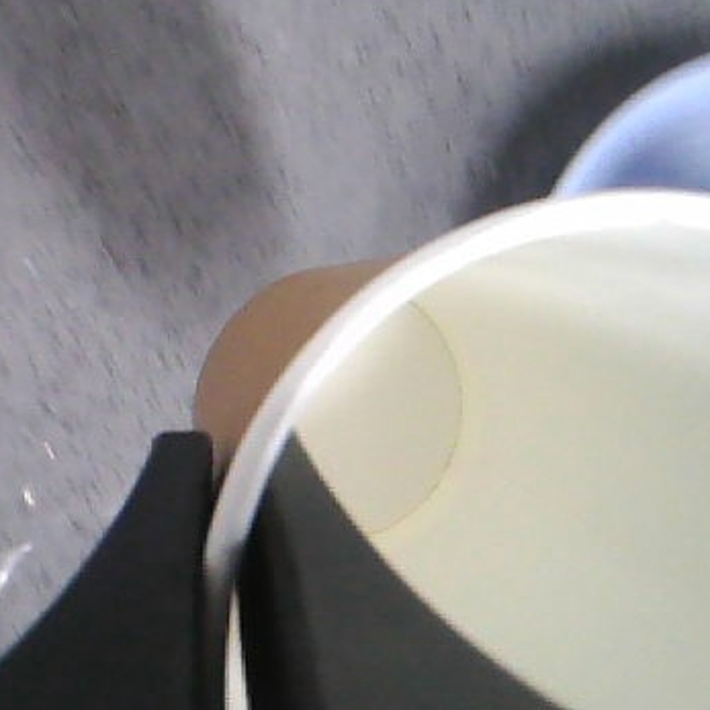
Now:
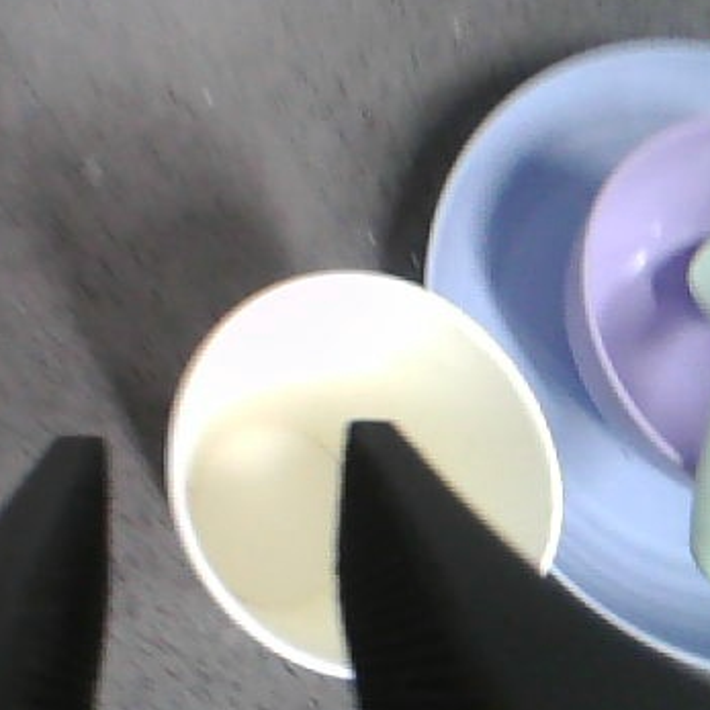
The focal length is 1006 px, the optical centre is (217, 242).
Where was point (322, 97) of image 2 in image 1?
[414, 54]
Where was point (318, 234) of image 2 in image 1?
[390, 215]
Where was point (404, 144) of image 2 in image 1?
[499, 124]
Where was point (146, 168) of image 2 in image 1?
[205, 113]
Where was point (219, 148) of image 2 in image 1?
[291, 99]
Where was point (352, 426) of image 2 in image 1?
moved
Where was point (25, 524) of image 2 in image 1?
on the gripper
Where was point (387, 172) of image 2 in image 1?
[476, 155]
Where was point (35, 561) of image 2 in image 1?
on the gripper
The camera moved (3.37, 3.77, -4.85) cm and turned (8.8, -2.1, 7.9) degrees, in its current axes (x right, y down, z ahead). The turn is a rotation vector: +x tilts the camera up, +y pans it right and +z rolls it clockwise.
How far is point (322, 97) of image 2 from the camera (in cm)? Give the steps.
Same point in image 1: (414, 54)
Lens distortion: small
With the camera's turn undone = (414, 54) rotated by (-8.8, 2.1, -7.9) degrees = (432, 182)
Disparity in x = 432 - 322 = 110 px
Pixels from centre = 432 - 217 = 215 px
Depth = (focal length × move right - pixels from centre × move ahead) / disparity = (1006 × 3.37 - 215 × (-4.85)) / 110 = (3390.22 - (-1042.75)) / 110 = 4432.97 / 110 = 40.3 cm
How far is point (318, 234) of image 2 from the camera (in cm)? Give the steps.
Same point in image 1: (390, 215)
Lens distortion: small
With the camera's turn undone = (390, 215) rotated by (-8.8, 2.1, -7.9) degrees = (435, 344)
Disparity in x = 435 - 318 = 117 px
Pixels from centre = 435 - 217 = 218 px
Depth = (focal length × move right - pixels from centre × move ahead) / disparity = (1006 × 3.37 - 218 × (-4.85)) / 117 = (3390.22 - (-1057.3)) / 117 = 4447.52 / 117 = 38.0 cm
